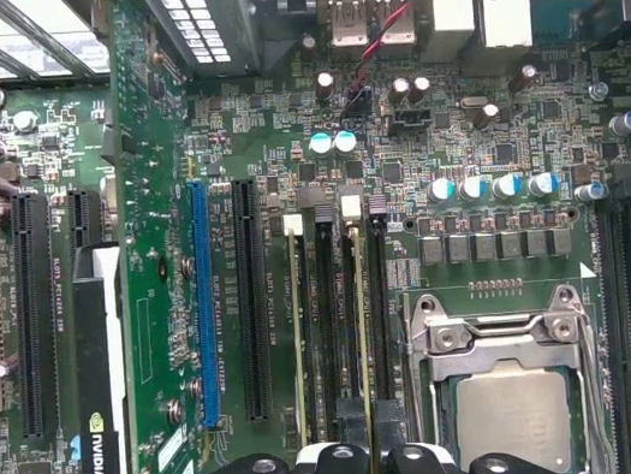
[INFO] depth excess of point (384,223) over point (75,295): 5.6 centimeters.
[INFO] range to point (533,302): 18.6 centimeters.
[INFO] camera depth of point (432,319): 18.4 centimeters.
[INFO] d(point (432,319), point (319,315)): 4.4 centimeters.
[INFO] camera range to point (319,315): 18.4 centimeters.
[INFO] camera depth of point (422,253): 18.3 centimeters.
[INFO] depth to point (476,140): 18.8 centimeters.
